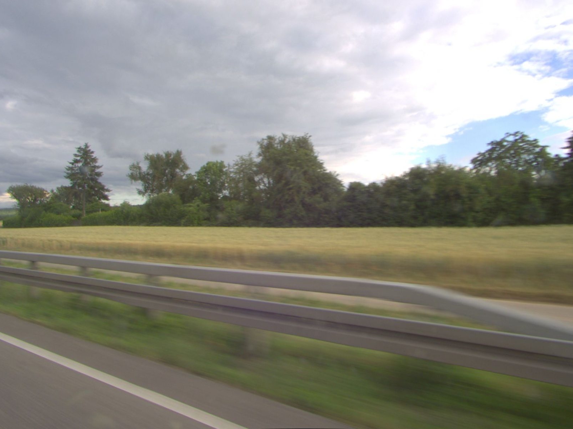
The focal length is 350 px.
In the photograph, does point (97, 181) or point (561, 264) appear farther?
point (97, 181)

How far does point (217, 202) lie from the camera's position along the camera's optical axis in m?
60.0

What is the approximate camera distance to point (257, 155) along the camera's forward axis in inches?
2214

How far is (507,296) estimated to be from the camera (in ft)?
31.6

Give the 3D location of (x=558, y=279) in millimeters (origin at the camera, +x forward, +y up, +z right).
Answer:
(9897, -1830, 7964)

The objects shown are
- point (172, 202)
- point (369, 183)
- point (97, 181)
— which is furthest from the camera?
point (97, 181)

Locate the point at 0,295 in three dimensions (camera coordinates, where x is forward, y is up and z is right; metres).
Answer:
(7.86, -1.69, -6.16)

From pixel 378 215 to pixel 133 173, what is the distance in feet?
184

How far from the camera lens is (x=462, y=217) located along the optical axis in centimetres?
3049

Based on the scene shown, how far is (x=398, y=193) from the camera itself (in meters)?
35.3

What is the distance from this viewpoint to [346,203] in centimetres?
3797

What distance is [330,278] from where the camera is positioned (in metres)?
13.0

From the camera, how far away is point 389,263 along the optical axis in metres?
12.9

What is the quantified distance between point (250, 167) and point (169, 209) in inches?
556

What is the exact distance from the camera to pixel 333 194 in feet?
143

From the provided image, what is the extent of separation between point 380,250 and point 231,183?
44.5 metres

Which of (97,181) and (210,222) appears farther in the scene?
(97,181)

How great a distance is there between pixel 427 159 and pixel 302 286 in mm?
26514

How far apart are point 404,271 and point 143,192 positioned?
73.2 metres

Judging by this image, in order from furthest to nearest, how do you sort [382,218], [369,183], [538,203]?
[369,183], [382,218], [538,203]

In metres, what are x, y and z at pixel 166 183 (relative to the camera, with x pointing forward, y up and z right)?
(75.25, 6.15, -25.05)

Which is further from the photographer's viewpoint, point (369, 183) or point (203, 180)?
point (203, 180)

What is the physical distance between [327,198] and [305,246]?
2972cm
